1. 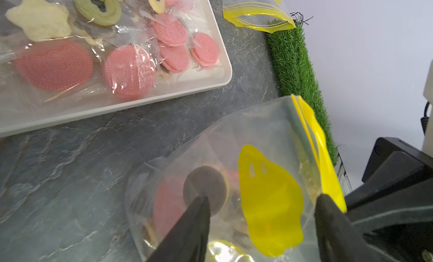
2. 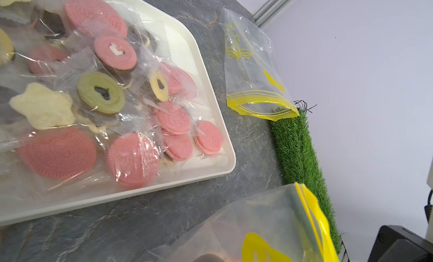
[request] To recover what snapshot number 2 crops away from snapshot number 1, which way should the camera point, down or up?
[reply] Down.
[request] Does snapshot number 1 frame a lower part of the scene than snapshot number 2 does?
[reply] Yes.
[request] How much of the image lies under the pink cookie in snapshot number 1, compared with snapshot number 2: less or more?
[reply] More.
